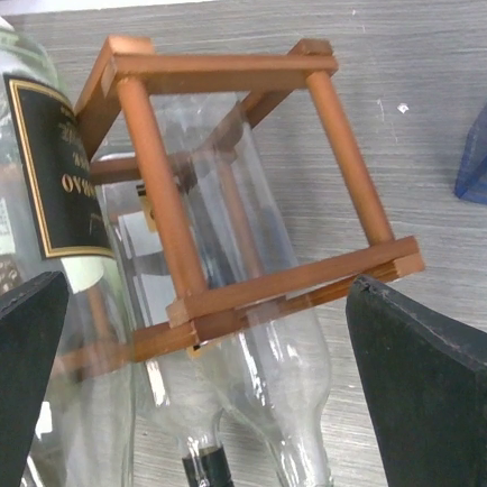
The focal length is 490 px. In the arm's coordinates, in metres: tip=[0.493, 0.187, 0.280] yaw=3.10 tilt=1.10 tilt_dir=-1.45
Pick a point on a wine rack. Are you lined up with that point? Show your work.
Wine rack: at (132, 74)
Spot straight below the gripper: (228, 289)
Error right in the image ≈ -0.038 m
Error up in the image ≈ 0.088 m
Image right, in the arm's axes = (cos(yaw), sin(yaw)) = (cos(3.10), sin(3.10)) = (-0.999, 0.042)
Image up, in the arm's axes = (-sin(yaw), cos(yaw)) = (-0.042, -0.999)
Move = error right × image right + error up × image up = -0.038 × (-0.999, 0.042) + 0.088 × (-0.042, -0.999) = (0.034, -0.090) m
Target = tip + move = (0.493, 0.187) + (0.034, -0.090) = (0.527, 0.097) m
Distance to move = √(0.034² + (-0.090)²) = 0.096 m
Lined up (within 0.02 m)? 0.096 ≥ 0.02, so no
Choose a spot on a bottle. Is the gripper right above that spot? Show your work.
Bottle: at (1, 212)
Spot straight below the gripper: (228, 289)
Error right in the image ≈ -0.076 m
Error up in the image ≈ 0.027 m
Image right, in the arm's axes = (cos(yaw), sin(yaw)) = (cos(3.10), sin(3.10)) = (-0.999, 0.042)
Image up, in the arm's axes = (-sin(yaw), cos(yaw)) = (-0.042, -0.999)
Move = error right × image right + error up × image up = -0.076 × (-0.999, 0.042) + 0.027 × (-0.042, -0.999) = (0.075, -0.030) m
Target = tip + move = (0.493, 0.187) + (0.075, -0.030) = (0.568, 0.157) m
Distance to move = √(0.075² + (-0.030)²) = 0.081 m
Lined up (within 0.02 m)? 0.081 ≥ 0.02, so no
